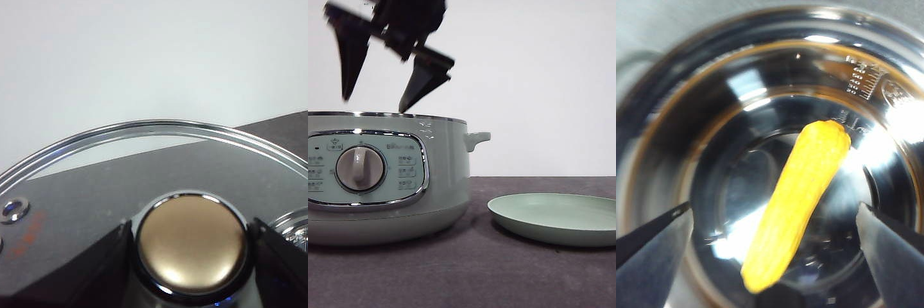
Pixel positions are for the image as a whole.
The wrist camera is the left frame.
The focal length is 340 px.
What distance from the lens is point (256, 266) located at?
0.112 m

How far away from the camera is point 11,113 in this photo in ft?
2.696

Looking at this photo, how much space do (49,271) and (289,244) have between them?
0.531ft

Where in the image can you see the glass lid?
(171, 157)

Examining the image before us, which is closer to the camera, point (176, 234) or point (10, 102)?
point (176, 234)

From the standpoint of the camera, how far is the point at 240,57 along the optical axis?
788 millimetres

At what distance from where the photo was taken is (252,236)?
0.115 metres

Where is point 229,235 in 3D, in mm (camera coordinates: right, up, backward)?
(25, -27, -111)

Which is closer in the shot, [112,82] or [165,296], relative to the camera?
[165,296]

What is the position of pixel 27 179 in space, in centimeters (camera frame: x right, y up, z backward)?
(-7.3, -1.5, -20.9)

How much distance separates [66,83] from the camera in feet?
2.600

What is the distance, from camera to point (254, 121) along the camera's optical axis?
34.70 inches

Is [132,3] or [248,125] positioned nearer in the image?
[132,3]

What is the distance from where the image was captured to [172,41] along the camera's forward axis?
76.0 centimetres

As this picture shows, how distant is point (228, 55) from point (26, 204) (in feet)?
2.096

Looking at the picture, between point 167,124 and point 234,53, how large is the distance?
24.58 inches

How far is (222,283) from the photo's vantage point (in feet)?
0.332

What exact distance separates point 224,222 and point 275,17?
0.752 metres
